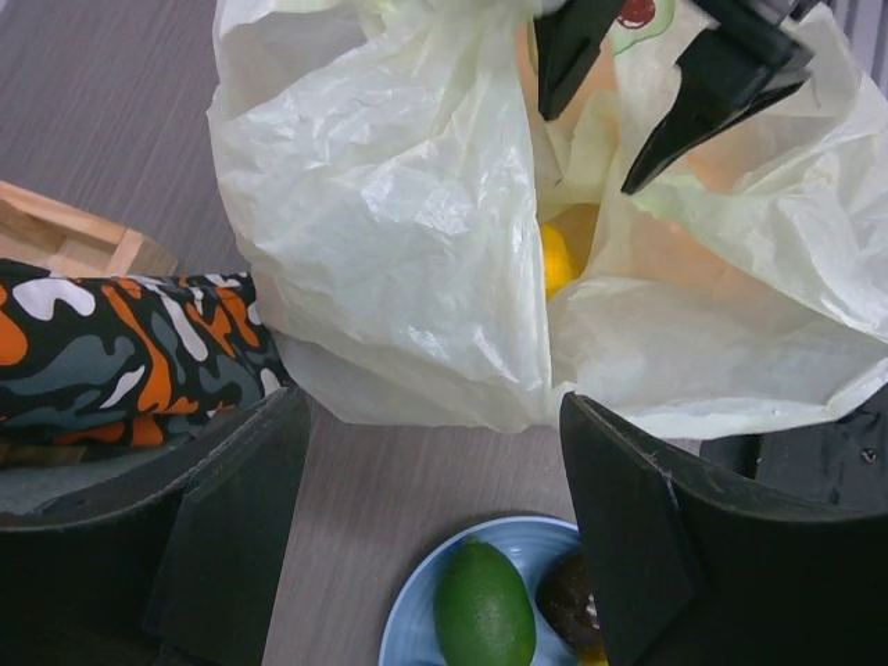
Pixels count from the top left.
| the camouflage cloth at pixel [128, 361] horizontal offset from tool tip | left: 140 mm |
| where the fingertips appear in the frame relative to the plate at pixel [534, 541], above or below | above |
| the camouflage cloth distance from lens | 245 mm |
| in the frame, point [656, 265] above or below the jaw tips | above |
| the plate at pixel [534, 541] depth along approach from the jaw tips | 47 mm |
